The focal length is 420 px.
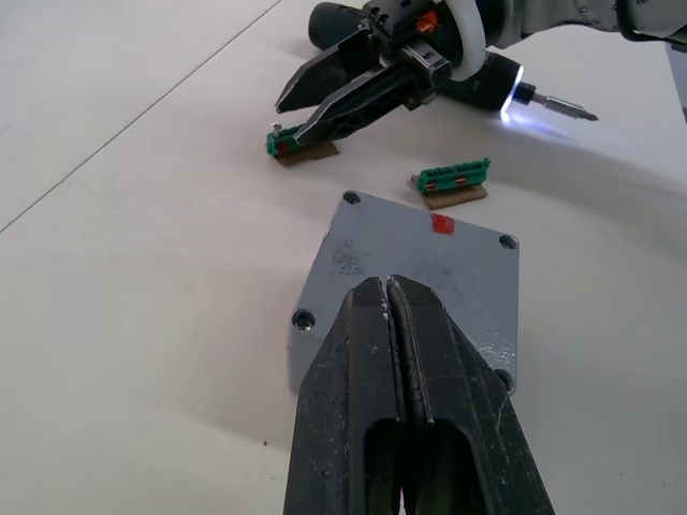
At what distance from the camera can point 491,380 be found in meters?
0.065

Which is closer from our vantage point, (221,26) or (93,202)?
(93,202)

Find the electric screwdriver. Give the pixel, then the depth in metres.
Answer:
[506,83], 0.318 metres

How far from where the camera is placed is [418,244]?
6.61 inches

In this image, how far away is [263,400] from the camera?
183 millimetres

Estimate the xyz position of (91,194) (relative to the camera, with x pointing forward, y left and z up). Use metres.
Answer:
(0.246, 0.149, 0.037)

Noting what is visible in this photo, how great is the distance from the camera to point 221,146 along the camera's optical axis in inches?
10.84

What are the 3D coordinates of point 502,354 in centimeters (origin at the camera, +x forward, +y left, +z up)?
(14.2, -5.4, -3.3)

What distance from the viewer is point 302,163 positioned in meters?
0.267

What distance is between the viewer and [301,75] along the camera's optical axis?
0.262 m

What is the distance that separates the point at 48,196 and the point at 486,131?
0.300 meters

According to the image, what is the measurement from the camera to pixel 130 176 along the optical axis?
25.8 cm

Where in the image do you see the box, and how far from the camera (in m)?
(413, 255), 0.164 m

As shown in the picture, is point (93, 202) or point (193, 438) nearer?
point (193, 438)

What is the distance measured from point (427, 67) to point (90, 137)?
221mm

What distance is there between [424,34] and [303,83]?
8.3 cm

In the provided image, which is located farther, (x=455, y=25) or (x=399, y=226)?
(x=455, y=25)

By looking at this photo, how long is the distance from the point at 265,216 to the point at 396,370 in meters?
0.189

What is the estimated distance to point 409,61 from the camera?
0.714 ft
